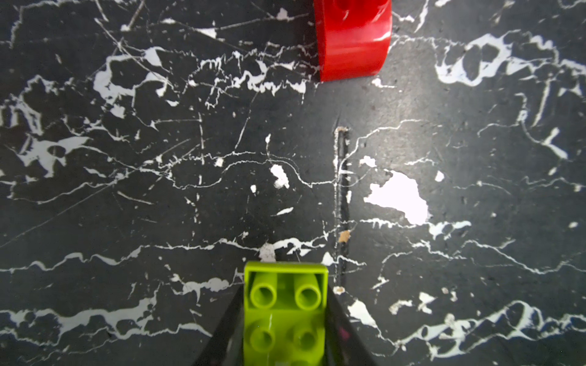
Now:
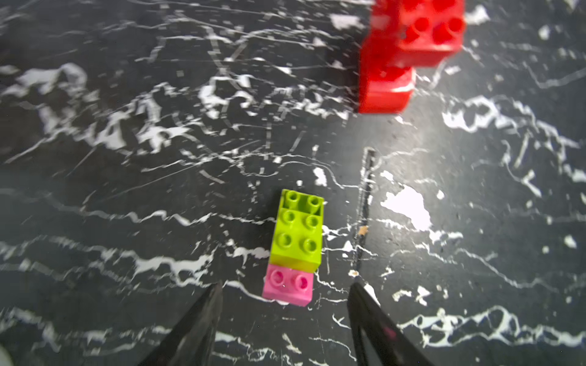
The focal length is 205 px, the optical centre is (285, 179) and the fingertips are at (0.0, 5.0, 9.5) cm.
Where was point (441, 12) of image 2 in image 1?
out of view
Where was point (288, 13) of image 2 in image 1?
out of view
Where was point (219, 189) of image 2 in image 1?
[147, 213]
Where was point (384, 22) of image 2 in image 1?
out of view
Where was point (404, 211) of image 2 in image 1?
[394, 204]
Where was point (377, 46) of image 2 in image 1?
out of view
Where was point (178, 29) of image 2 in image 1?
out of view
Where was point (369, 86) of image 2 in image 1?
[330, 40]
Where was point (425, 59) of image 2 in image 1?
out of view
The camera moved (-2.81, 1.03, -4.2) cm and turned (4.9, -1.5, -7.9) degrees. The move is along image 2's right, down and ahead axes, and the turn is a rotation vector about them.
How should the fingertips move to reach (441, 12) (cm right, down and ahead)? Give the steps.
In image 1: out of view, so can't triangulate
Depth: about 9.9 cm
Right of the camera: about 7.6 cm
Down from the camera: about -7.6 cm
From the fingertips = (right, down, depth) - fingertips = (7.6, -7.6, 9.9) - (0.0, 5.0, 9.5) = (7.6, -12.6, 0.4) cm
If I closed now, would that point be between the fingertips? no
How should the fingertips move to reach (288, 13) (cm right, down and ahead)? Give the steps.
In image 1: out of view, so can't triangulate
Depth: about 15.8 cm
Right of the camera: about 0.2 cm
Down from the camera: about -11.9 cm
From the fingertips = (right, down, depth) - fingertips = (0.2, -11.9, 15.8) - (0.0, 5.0, 9.5) = (0.2, -16.9, 6.3) cm
If I closed now, would that point be between the fingertips? no
